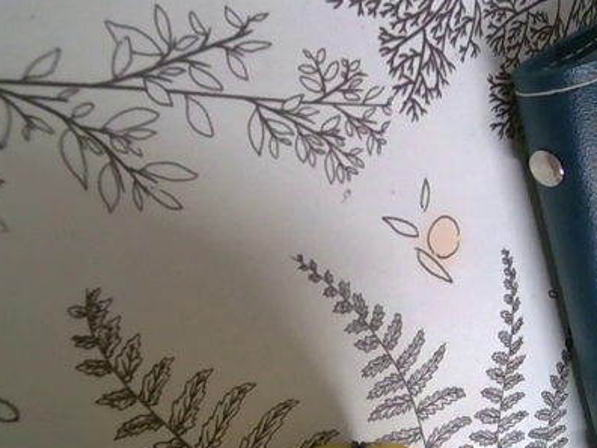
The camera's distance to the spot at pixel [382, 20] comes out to 8.7 centimetres.
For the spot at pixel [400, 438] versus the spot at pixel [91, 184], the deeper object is the spot at pixel [400, 438].
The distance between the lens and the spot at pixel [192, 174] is 7.5 centimetres.
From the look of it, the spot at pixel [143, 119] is 7.1 centimetres from the camera.
